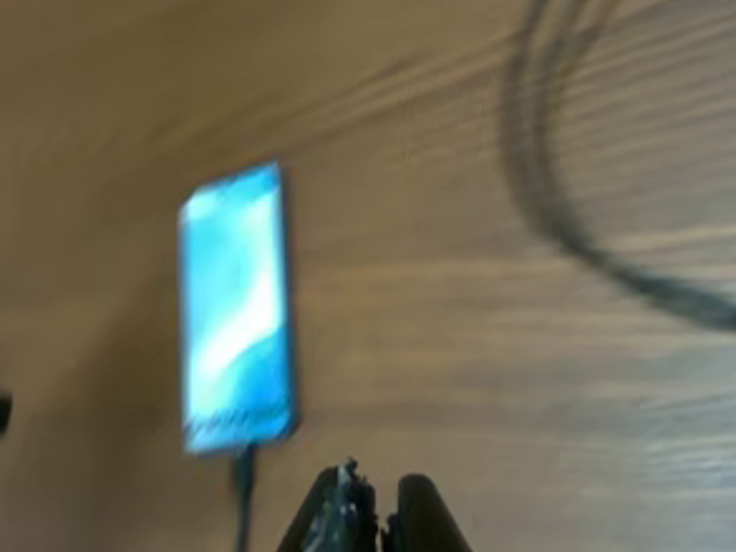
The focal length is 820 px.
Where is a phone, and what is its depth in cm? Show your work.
Location: (238, 391)
Edges: (225, 180), (241, 446)
Apparent size = √((241 - 225)² + (446 - 180)²) = 266 px
Physical size ≈ 15.9 cm
Distance from the camera = focal length · physical size / apparent size = 820 · 15.9 / 266 = 49.0 cm
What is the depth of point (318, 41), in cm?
50.9
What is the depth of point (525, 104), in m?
0.424
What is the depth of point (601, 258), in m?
0.382
